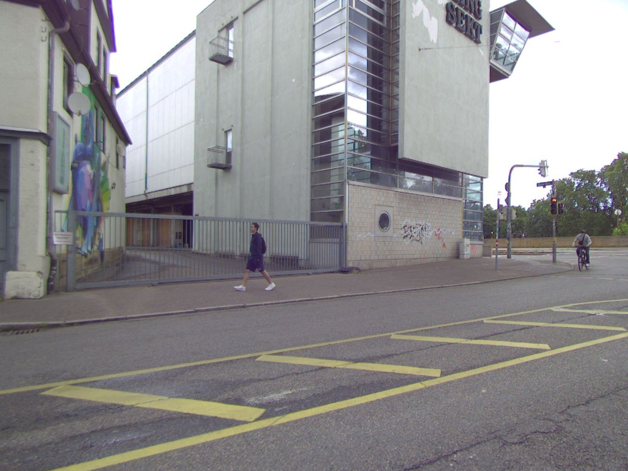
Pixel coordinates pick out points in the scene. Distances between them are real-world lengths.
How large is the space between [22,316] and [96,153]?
1091 centimetres

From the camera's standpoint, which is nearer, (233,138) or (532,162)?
(233,138)

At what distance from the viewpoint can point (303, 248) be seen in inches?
753

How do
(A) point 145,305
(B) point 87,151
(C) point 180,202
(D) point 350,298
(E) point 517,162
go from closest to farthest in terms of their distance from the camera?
1. (A) point 145,305
2. (D) point 350,298
3. (B) point 87,151
4. (E) point 517,162
5. (C) point 180,202

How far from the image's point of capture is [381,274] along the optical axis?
14983 mm

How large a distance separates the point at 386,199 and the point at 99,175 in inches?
484

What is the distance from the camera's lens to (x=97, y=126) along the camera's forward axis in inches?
688

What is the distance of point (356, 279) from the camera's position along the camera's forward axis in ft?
44.6

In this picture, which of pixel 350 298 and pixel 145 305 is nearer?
pixel 145 305

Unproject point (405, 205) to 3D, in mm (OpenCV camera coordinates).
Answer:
(4608, -1442, 20269)

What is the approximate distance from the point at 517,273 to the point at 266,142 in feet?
44.1

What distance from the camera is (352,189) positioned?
17.8 m

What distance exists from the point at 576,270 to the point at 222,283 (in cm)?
1303

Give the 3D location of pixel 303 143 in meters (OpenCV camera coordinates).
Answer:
(-0.43, -4.10, 19.22)

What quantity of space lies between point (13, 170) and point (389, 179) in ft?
47.0

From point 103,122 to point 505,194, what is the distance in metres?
22.4

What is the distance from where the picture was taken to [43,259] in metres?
10.4

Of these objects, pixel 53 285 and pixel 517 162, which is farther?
pixel 517 162

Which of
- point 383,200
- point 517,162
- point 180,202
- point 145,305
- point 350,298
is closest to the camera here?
point 145,305

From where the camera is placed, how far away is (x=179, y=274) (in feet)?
47.6

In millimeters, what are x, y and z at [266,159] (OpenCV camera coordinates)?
(-2400, -3741, 21566)

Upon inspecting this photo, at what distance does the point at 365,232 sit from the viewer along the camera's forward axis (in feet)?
60.3

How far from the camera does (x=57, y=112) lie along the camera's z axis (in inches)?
463
